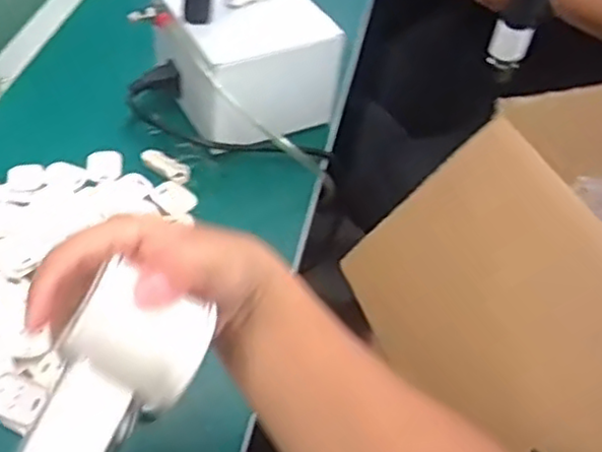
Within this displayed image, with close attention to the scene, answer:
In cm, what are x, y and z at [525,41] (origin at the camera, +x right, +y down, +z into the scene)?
(18.7, -16.0, 63.5)

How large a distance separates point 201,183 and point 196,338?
13.30 inches

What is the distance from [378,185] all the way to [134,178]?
1.049 feet

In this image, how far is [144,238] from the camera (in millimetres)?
333

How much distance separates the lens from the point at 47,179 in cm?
60.1

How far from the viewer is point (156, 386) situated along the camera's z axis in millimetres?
302

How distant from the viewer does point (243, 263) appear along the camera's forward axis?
0.353 metres

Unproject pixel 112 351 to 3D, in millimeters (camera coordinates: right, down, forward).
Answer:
(-86, 57, 298)

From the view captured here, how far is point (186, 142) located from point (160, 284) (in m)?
0.370

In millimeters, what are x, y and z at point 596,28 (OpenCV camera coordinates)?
(305, -210, 795)

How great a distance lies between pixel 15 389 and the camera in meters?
0.452

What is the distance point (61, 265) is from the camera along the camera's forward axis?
31.1cm

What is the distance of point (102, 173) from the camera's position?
2.004 feet

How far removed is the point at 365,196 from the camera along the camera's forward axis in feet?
2.701

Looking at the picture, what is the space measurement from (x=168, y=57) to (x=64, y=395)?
0.452 metres

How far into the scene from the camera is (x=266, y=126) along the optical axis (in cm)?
59.0
